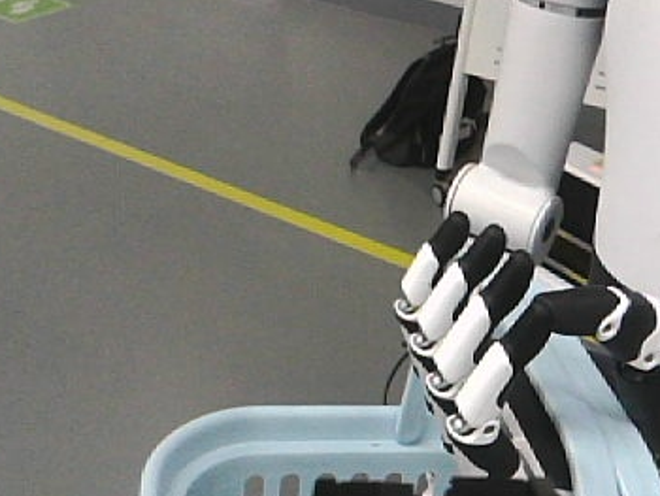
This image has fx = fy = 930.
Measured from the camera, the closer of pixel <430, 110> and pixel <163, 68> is pixel <430, 110>.
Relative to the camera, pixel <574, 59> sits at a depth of 0.77 metres.
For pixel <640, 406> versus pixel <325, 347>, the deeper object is pixel <325, 347>.
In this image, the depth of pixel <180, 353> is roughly 2.02 metres.
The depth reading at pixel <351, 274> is 2.27 metres.
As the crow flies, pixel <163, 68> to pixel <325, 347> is 1.71 metres.
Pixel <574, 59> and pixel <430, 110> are 1.85 metres apart.
